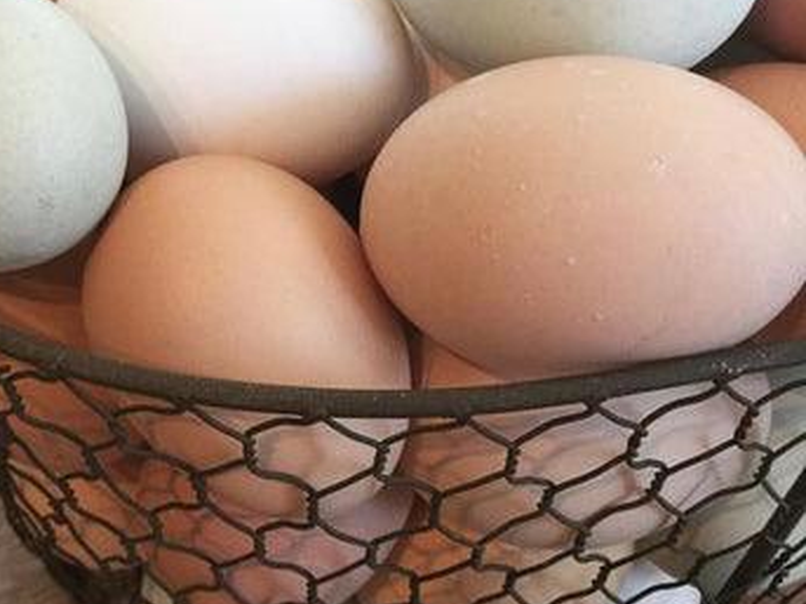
Query: What's the as-the-crow-flies distance from the spot at [522, 78] to the brown egg at [583, 459]?
Result: 0.055 meters
Query: distance from camera to the spot at [522, 78]?
Result: 0.273 meters
Query: Give me the direct distance from the spot at [276, 233] to the spot at [802, 210].
Result: 0.074 meters
Query: distance from camera to the brown egg at [583, 459]?
Result: 0.280 meters
Query: Along the viewing direction, how far away is the spot at [786, 259]?
Result: 0.265 meters
Query: The spot at [802, 210] is less than 0.5 meters from camera, true?
Result: yes
